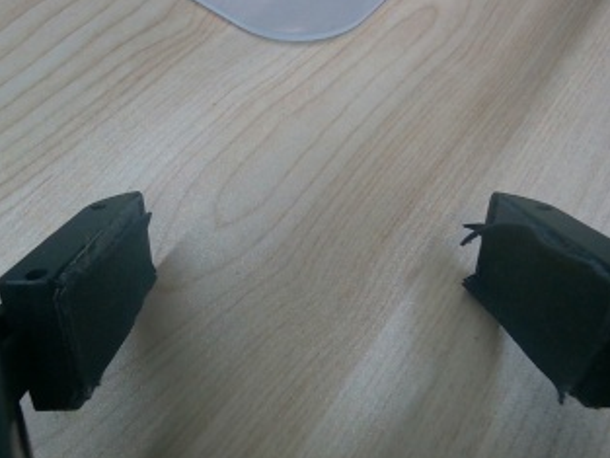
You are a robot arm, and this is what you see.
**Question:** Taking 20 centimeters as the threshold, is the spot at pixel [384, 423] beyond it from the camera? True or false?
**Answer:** false

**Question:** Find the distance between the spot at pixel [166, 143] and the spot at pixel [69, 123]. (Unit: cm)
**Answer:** 2.9 centimeters

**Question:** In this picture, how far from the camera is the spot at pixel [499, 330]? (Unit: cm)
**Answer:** 10.0 centimeters

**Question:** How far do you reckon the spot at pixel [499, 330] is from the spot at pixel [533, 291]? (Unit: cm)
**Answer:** 2.3 centimeters

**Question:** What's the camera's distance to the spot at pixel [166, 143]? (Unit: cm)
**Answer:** 11.6 centimeters

